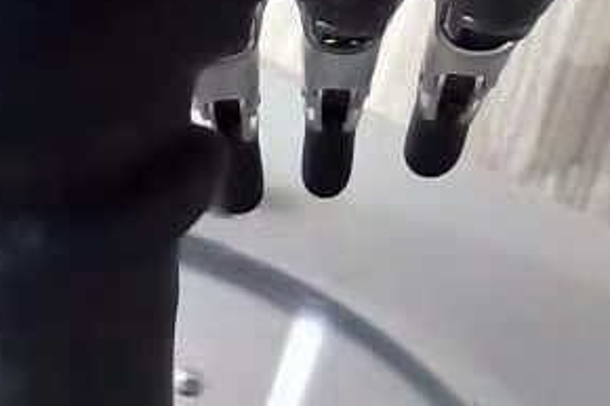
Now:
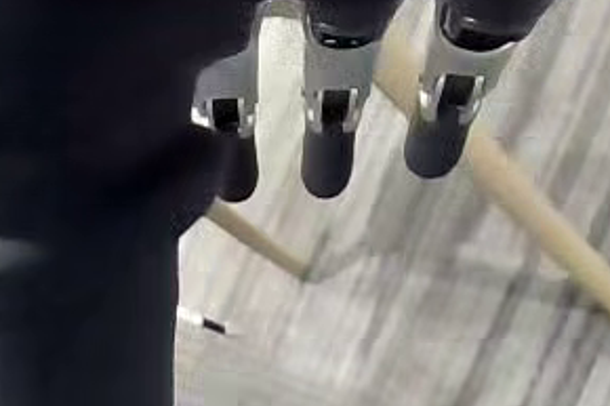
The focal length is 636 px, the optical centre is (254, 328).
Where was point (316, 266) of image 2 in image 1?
hidden
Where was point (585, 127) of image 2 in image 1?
out of view
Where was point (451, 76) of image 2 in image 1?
on the gripper
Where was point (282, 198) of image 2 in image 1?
hidden
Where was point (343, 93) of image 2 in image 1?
on the gripper
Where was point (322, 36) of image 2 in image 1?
on the gripper
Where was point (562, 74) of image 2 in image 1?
out of view
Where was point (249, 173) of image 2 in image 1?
on the gripper
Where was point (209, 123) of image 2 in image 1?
on the gripper
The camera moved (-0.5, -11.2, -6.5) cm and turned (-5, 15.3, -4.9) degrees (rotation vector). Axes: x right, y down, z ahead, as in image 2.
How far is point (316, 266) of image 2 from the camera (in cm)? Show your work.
In image 1: hidden, so can't triangulate
Depth by eye ≈ 83.8 cm
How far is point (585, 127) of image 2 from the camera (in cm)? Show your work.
In image 1: out of view, so can't triangulate
Depth by eye ≈ 61.5 cm
